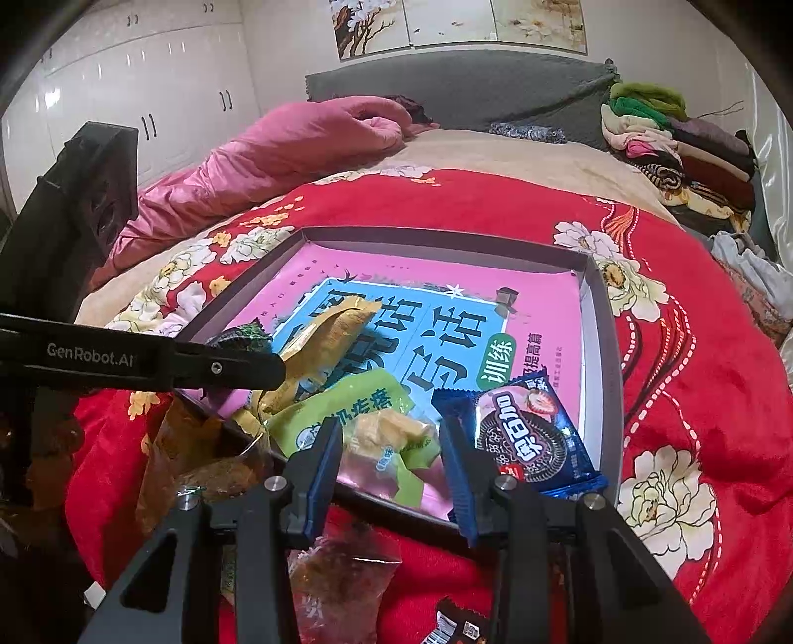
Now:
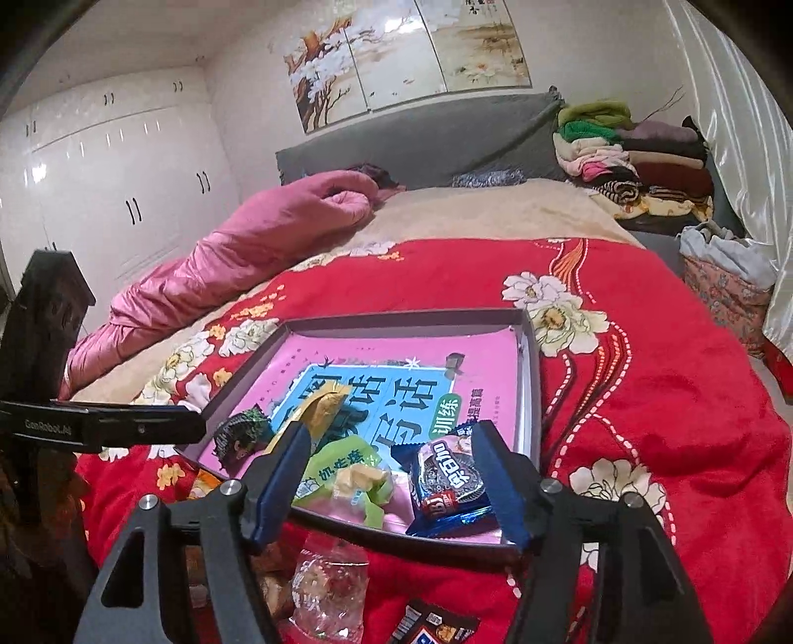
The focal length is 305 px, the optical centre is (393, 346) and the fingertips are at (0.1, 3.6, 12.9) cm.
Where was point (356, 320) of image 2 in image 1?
[388, 234]
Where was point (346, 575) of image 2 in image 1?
[364, 573]
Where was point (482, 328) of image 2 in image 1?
[539, 266]
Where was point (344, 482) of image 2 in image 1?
[368, 435]
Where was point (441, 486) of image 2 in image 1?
[505, 456]
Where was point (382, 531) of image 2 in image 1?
[420, 514]
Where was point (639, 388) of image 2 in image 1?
[702, 374]
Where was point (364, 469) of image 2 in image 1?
[397, 419]
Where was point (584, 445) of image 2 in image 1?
[654, 425]
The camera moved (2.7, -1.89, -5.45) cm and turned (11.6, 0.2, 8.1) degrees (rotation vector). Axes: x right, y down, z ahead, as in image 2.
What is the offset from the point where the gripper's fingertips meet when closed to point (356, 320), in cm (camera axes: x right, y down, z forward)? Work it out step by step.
In image 1: (388, 234)
Lens distortion: small
Without the rotation = (388, 234) rotated by (-11.6, -0.2, -8.1) degrees = (376, 302)
Parallax in x = 376 - 356 = 20 px
Pixels from centre = 376 - 393 = -17 px
Depth = (focal length · move right - pixels from centre · move ahead) / parallax = (305 · 2.7 - (-17) · (-5.45)) / 20 = (823.5 - 92.65) / 20 = 730.85 / 20 = 36.5 cm
Right of the camera = (x - centre x) · depth / focal length = (356 - 393) · 36.5 / 305 = -4.4 cm
Down from the camera = (y - centre y) · depth / focal length = (320 - 346) · 36.5 / 305 = -3.1 cm
Offset = (right, down, depth) - fingertips = (-4.4, -3.1, 36.5) - (0.1, 3.6, 12.9) = (-4.5, -6.7, 23.6) cm
Would the fingertips close on that exact spot? no
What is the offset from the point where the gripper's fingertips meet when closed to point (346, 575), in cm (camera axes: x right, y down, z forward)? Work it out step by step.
In image 1: (364, 573)
Lens distortion: too large to triangulate
Depth by eye ≈ 12.6 cm
Right of the camera ≈ -2.5 cm
Down from the camera ≈ 12.1 cm
Offset = (right, down, depth) - fingertips = (-2.5, 12.1, 12.6) - (0.1, 3.6, 12.9) = (-2.6, 8.5, -0.3) cm
Would the fingertips close on that exact spot? no
